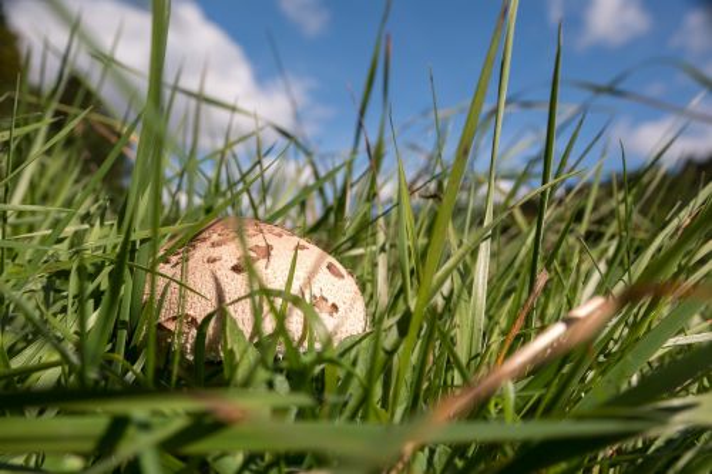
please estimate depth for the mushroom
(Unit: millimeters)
422
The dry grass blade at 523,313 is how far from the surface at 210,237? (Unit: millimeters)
181
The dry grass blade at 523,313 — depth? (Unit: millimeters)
338
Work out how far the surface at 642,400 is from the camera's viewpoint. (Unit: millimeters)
258
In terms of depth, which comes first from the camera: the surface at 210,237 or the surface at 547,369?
surface at 547,369
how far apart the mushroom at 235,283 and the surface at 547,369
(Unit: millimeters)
164
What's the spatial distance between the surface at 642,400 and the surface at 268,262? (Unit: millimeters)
220
